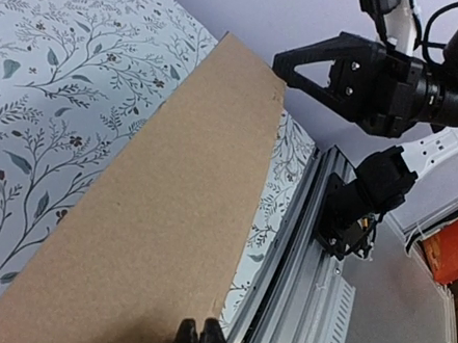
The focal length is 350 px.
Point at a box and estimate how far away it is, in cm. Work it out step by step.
Location: (142, 258)
Opposite edges: (86, 193), (221, 308)
Size in the image = sqrt((221 - 86)^2 + (308 - 193)^2) = 177 px
True size: about 5.8 cm
Distance = focal length * true size / size in the image = 350 * 5.8 / 177 = 11.5 cm
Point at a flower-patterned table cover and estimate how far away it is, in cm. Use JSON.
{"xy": [27, 50], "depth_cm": 37.4}
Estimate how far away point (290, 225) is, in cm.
47.9
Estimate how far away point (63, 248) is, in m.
0.094
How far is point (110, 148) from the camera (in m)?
0.369
